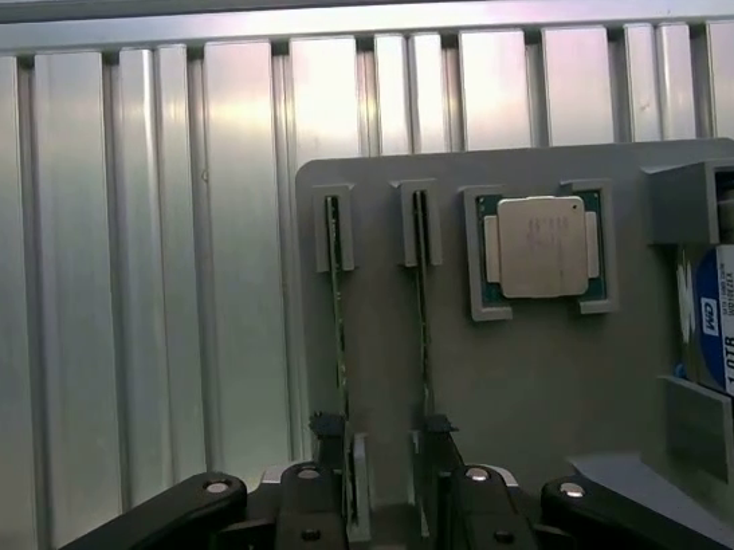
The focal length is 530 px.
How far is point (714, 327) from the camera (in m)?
0.211
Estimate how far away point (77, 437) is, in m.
0.241
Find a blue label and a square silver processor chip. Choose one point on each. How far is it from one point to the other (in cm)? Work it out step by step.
Blue label: at (707, 298), depth ≈ 21.5 cm
Square silver processor chip: at (540, 228), depth ≈ 22.6 cm
Difference in the image plane ≈ 7.2 cm
Depth difference = 22.6 − 21.5 = 1.1 cm
Total distance = √(difference in the image plane² + depth difference²) = √(7.2² + 1.1²) = 7.3 cm
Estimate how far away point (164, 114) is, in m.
0.246
